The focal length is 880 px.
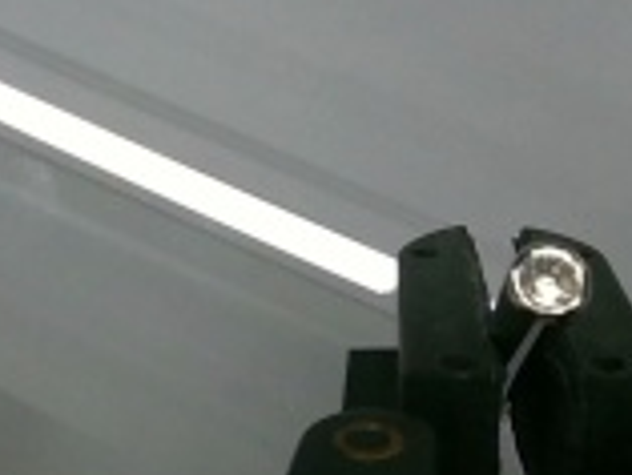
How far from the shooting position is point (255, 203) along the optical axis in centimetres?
15.4

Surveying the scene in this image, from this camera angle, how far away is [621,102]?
15.7 centimetres

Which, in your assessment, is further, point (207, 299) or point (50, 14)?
point (50, 14)

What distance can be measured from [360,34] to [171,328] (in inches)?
2.52

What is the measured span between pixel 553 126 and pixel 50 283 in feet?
0.30

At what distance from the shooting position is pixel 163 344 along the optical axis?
14.6 centimetres

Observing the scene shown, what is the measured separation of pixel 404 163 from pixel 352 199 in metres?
0.01

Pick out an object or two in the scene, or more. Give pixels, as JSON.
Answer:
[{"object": "similar pin", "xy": [549, 279]}]

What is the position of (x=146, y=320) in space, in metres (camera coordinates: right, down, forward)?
(-0.027, 0.014, 0.148)

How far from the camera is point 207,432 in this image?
0.463 ft

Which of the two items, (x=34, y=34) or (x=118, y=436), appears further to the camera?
(x=34, y=34)

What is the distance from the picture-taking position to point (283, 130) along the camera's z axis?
0.16 meters

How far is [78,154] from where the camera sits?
6.25 inches

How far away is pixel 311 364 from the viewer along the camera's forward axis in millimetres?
144

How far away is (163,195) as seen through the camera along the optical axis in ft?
0.51

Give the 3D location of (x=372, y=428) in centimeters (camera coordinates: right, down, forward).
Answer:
(0.5, 1.6, 7.4)

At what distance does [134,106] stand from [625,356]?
10.9 centimetres
